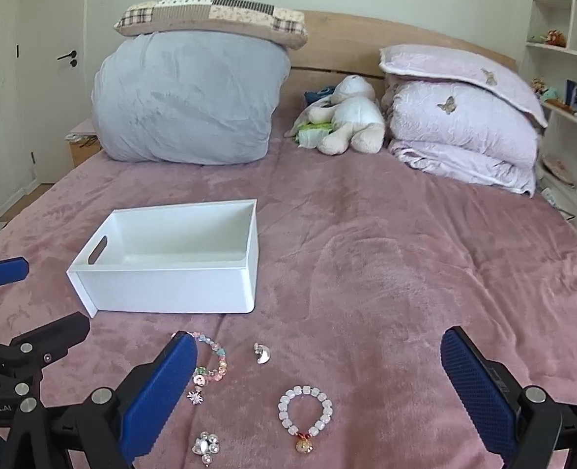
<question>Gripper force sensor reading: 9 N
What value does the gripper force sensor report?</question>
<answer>The gripper force sensor reports 9 N.</answer>
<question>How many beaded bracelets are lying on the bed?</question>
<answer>Two bracelets</answer>
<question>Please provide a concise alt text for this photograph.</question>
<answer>Jewellery and an empty white box rest on a pink bedspread in front of a gripper.</answer>
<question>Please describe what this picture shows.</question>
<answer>The picture shows a bed with a dusty pink cover, on which jewellery and a white open box are laid out, with pillows and a plush toy near the headboard and black and blue gripper parts at the edges.</answer>
<question>So how far is the small silver charm at (263, 353) from the silver pearl brooch at (207, 446)?</question>
<answer>0.138 m</answer>
